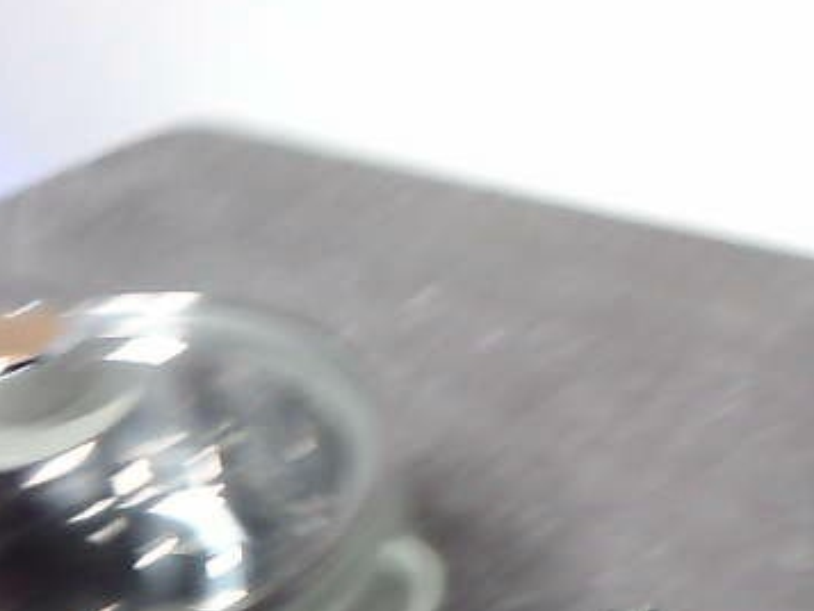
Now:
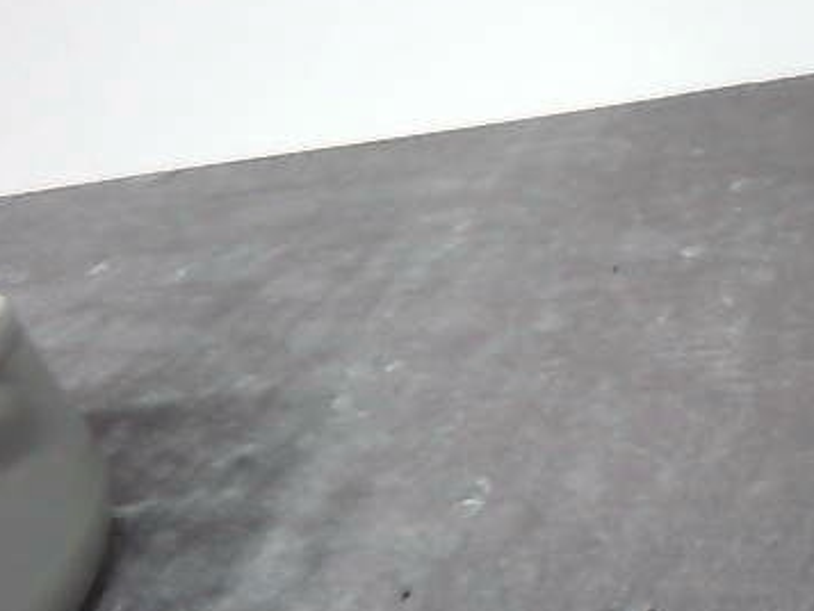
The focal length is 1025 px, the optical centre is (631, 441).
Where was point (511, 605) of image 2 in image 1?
out of view
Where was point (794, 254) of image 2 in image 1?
out of view
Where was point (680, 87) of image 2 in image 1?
out of view
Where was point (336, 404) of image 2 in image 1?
[605, 576]
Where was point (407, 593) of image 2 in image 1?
out of view
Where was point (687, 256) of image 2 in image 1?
out of view
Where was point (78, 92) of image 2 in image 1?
[435, 97]
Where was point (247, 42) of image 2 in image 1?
[596, 109]
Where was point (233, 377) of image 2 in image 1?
[522, 498]
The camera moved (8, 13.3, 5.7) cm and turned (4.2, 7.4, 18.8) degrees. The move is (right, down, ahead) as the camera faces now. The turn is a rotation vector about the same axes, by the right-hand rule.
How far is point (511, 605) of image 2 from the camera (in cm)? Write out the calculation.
Match in image 1: out of view, so can't triangulate
Depth ≈ 32.3 cm
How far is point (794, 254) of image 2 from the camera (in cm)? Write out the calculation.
Match in image 1: out of view, so can't triangulate
Depth ≈ 49.0 cm
